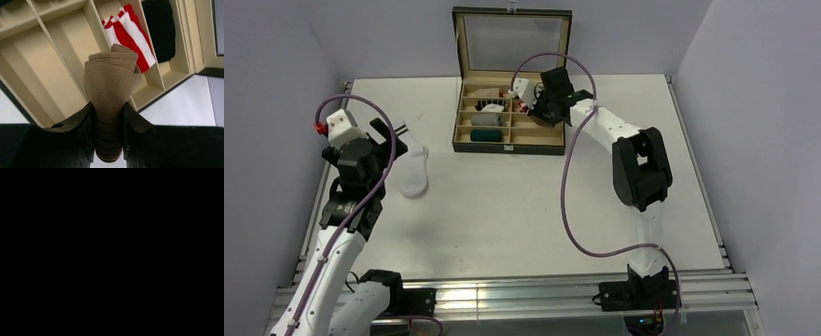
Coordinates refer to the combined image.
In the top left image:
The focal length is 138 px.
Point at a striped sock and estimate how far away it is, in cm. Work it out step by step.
Location: (131, 38)
Edges: (116, 16), (145, 71)
Size in pixels = sqrt((145 - 116)^2 + (71 - 16)^2) = 62 px
Actual size ≈ 7.9 cm
Distance from the camera = focal length * actual size / size in pixels = 138 * 7.9 / 62 = 17.6 cm
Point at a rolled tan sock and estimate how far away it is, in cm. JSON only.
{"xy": [110, 77], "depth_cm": 10.4}
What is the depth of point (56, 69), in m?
0.185
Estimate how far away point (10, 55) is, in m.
0.162
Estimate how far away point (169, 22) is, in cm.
18.6
